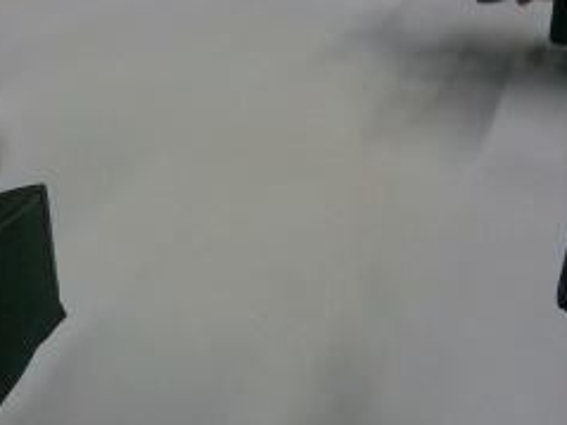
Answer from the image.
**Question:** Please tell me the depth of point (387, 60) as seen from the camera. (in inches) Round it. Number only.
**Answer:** 16

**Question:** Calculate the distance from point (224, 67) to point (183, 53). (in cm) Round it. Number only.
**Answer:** 4

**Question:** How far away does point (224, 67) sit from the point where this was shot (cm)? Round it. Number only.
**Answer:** 37

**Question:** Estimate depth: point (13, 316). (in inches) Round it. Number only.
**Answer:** 3

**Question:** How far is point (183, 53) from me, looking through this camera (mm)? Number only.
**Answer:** 376

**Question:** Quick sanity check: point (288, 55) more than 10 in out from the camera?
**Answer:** yes

